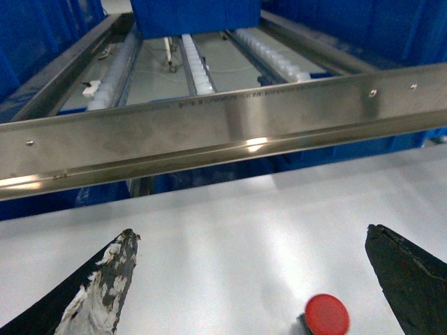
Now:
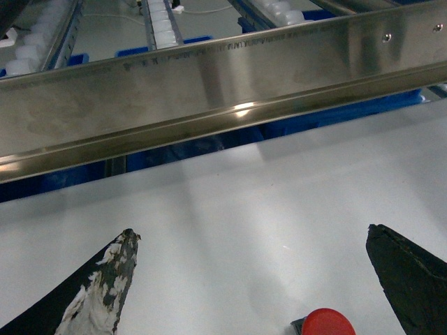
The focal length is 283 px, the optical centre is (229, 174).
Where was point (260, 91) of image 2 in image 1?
[274, 129]
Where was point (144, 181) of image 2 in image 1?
[177, 199]
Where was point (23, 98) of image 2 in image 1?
[106, 124]
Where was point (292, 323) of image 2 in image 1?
[298, 318]
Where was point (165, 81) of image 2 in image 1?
[205, 117]
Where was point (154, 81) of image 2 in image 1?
[197, 116]
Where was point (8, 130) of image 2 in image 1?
[89, 146]
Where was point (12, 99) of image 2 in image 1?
[99, 124]
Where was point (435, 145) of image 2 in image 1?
[426, 183]
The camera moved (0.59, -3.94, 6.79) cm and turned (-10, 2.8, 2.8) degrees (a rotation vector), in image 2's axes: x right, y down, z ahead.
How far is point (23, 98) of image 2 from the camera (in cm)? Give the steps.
Same point in image 1: (106, 124)
Lens distortion: small
With the camera's turn undone = (106, 124) rotated by (10, -2.8, -2.8) degrees = (79, 76)
Shift in x = 79 − 23 = 56 px
Pixels from centre = 79 − 229 = -150 px
Depth = (focal length × move right − pixels from centre × move ahead) / shift = (283 × 0.59 − (-150) × 6.79) / 56 = (166.97 − (-1018.5)) / 56 = 1185.47 / 56 = 21.2 cm
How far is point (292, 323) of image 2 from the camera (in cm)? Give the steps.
Same point in image 1: (298, 318)
Lens distortion: small
With the camera's turn undone = (298, 318) rotated by (10, -2.8, -2.8) degrees = (285, 256)
Shift in y = 256 − 323 = -67 px
Pixels from centre = 256 − 174 = 82 px
Depth = (focal length × move down − pixels from centre × move ahead) / shift = (283 × (-3.94) − 82 × 6.79) / (-67) = (-1115.02 − 556.78) / (-67) = -1671.8 / (-67) = 25.0 cm
